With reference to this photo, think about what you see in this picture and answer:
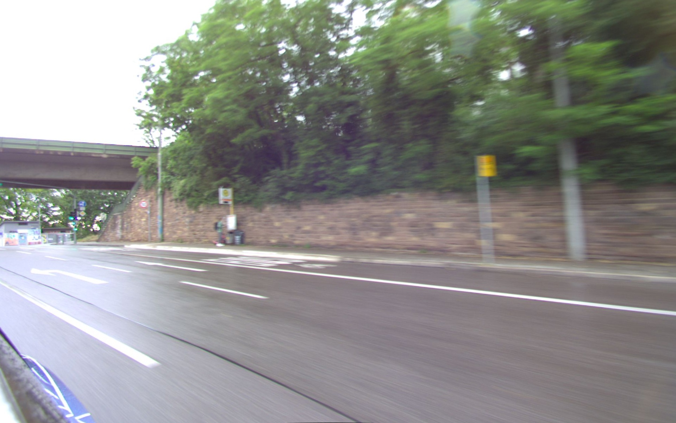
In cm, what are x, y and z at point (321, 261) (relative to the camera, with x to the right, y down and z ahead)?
(-39, 174, 1228)

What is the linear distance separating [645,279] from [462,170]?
21.7ft

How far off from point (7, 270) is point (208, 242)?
1274 cm

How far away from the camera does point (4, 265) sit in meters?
10.9

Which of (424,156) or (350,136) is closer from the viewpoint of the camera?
(424,156)

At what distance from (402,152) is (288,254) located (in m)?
6.40

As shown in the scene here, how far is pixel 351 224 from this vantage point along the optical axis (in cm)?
1616

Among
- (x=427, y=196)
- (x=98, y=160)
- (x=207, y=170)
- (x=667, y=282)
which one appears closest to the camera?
(x=667, y=282)

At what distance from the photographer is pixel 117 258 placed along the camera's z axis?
13390 millimetres

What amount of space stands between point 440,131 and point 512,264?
19.5ft

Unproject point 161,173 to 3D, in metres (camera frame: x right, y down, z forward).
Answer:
(-13.41, -2.80, 27.51)

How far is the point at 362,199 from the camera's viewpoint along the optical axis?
15.9 metres

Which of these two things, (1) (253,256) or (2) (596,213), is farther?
(1) (253,256)

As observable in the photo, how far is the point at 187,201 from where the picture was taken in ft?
83.2

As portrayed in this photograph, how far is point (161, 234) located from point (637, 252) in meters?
28.0

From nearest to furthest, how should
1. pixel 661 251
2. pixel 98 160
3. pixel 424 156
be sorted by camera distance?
pixel 661 251 → pixel 424 156 → pixel 98 160

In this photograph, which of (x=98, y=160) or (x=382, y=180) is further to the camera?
(x=98, y=160)

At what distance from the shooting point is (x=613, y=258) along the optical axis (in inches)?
402

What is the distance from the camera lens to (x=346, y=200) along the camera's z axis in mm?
16471

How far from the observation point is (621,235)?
10.2m

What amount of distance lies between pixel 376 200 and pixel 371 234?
4.81 feet

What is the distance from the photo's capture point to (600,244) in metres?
10.5

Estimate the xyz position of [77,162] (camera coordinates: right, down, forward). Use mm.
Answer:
(-24835, -4514, 34164)
